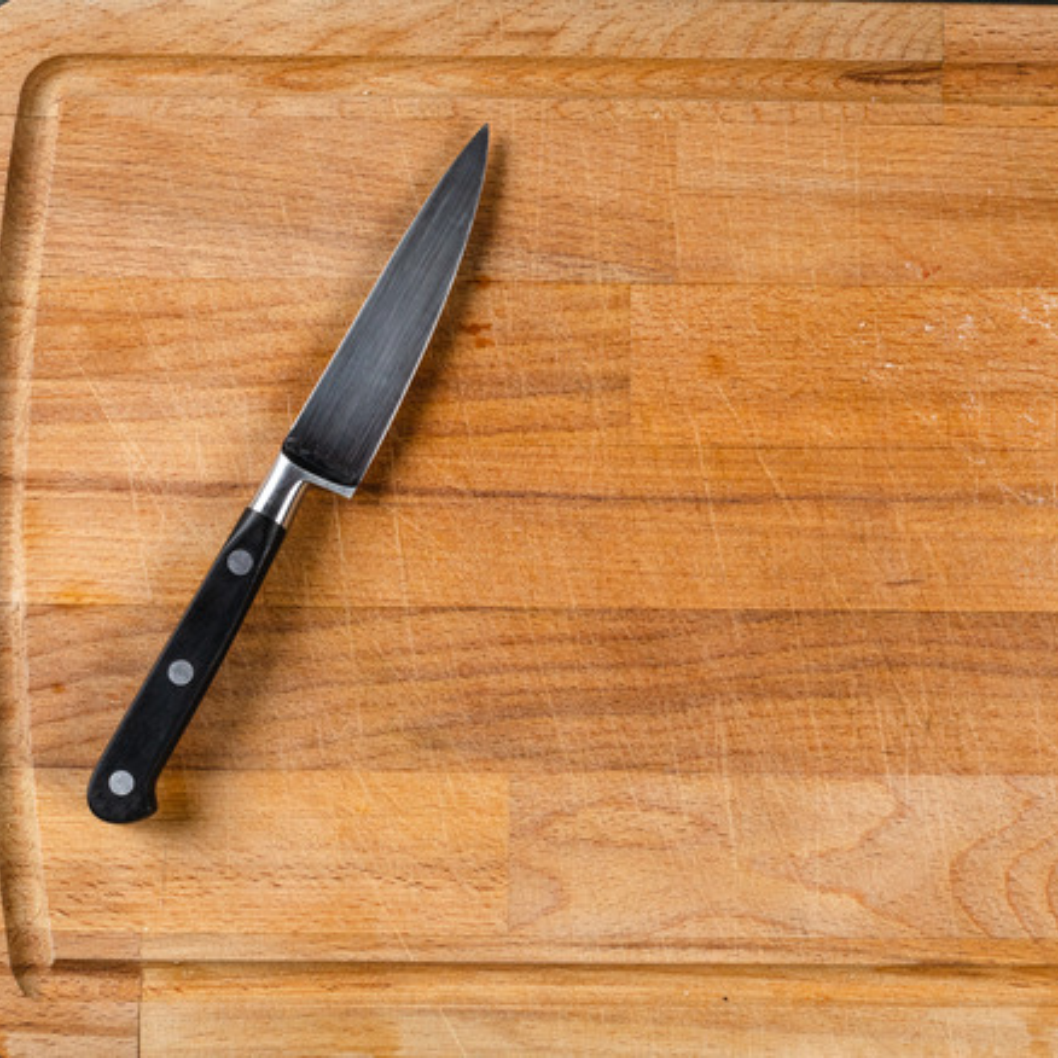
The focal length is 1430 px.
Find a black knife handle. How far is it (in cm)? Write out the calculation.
Position in the image: (182, 675)
Endpoints: (102, 820), (266, 518)
Apparent span = sqrt((266 - 102)^2 + (820 - 518)^2) = 344 px
Real span ≈ 8.9 cm
Depth = focal length * real span / apparent span = 1430 * 8.9 / 344 = 37.0 cm
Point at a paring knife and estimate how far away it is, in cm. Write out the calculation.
Position in the image: (298, 464)
Endpoints: (100, 817), (486, 126)
Apparent span = sqrt((486 - 100)^2 + (817 - 126)^2) = 792 px
Real span ≈ 20.6 cm
Depth = focal length * real span / apparent span = 1430 * 20.6 / 792 = 37.2 cm
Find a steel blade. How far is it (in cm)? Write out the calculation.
Position in the image: (387, 334)
Endpoints: (315, 479), (484, 126)
Apparent span = sqrt((484 - 315)^2 + (479 - 126)^2) = 391 px
Real span ≈ 10.3 cm
Depth = focal length * real span / apparent span = 1430 * 10.3 / 391 = 37.7 cm
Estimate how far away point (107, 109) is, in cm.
38.7
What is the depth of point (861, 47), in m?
0.389
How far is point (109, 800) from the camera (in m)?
0.373
